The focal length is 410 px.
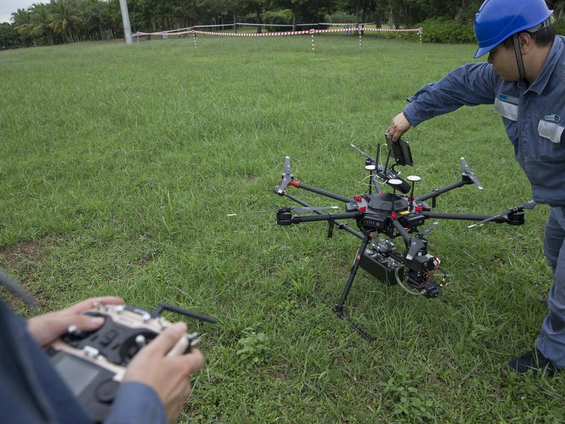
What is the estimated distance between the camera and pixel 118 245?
3.60 m

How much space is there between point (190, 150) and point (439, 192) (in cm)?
377

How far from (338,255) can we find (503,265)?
51.2 inches

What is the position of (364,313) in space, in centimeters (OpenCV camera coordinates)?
(55, 68, 275)

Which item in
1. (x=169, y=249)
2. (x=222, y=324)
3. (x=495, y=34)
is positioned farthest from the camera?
(x=169, y=249)

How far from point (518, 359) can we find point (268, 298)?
1.60 m

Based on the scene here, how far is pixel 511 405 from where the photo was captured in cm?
217

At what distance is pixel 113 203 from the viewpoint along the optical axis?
167 inches

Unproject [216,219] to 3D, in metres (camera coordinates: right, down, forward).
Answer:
(-0.62, 0.07, 3.89)

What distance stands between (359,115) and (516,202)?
334 centimetres

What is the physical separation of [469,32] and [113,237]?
76.2ft

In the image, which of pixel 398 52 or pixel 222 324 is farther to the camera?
pixel 398 52

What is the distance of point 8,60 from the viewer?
18.1 meters

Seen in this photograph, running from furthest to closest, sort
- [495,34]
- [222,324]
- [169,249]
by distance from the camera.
[169,249], [222,324], [495,34]

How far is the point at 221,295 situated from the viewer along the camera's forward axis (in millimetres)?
2979

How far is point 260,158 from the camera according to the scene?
5.12m

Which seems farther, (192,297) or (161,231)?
(161,231)

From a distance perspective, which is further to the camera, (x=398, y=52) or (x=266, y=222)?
(x=398, y=52)

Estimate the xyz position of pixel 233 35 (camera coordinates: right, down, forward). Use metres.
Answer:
(-3.31, -11.98, 27.92)

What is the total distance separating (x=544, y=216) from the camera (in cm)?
382

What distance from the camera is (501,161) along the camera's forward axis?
16.6 ft

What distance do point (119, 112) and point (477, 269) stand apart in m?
6.38

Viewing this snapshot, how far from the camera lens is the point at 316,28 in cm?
3626
